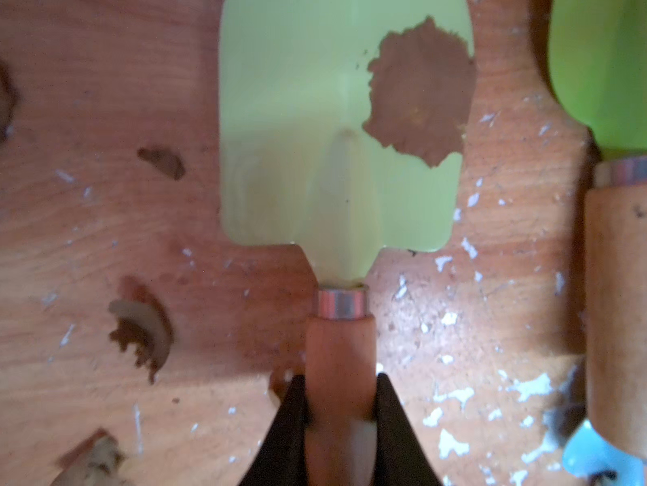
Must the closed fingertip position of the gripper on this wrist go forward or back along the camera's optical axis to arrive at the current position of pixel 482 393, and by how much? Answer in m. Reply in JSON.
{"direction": "forward", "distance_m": 0.017}

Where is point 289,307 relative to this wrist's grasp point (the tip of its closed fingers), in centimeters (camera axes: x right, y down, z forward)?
(-1.7, -2.6, 0.5)

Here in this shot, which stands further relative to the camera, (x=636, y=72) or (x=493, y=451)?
(x=493, y=451)

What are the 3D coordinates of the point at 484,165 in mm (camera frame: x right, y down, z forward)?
(57, -26, 92)

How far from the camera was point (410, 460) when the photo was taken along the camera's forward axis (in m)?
0.063

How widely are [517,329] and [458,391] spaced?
3.4 cm

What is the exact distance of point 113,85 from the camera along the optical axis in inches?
3.27

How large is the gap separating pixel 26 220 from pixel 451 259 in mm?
144

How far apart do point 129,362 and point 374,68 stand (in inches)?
4.96

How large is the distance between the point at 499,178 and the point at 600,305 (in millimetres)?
52

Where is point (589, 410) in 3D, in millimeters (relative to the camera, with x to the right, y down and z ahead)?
(95, 56, 94)

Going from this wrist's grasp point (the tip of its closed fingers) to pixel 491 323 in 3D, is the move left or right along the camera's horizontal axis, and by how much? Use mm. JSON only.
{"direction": "right", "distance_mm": 62}

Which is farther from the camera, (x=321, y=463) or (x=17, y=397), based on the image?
(x=17, y=397)

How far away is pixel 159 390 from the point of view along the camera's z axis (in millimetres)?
108

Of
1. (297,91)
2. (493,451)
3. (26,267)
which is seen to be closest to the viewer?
(297,91)

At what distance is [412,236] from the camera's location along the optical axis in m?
0.085

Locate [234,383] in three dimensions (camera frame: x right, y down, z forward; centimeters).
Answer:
(-3.4, 5.1, 10.9)

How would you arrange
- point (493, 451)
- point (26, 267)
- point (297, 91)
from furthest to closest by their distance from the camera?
point (493, 451)
point (26, 267)
point (297, 91)

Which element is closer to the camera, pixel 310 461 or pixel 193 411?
pixel 310 461

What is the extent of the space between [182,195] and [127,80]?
0.034 metres

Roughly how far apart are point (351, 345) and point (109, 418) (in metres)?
0.103

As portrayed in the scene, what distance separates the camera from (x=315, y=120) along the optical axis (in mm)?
76

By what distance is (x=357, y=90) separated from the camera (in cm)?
7.5

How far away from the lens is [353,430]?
0.246 ft

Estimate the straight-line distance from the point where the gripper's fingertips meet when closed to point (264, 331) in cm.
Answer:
3.2

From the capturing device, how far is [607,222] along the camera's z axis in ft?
0.278

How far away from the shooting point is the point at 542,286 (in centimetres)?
10.4
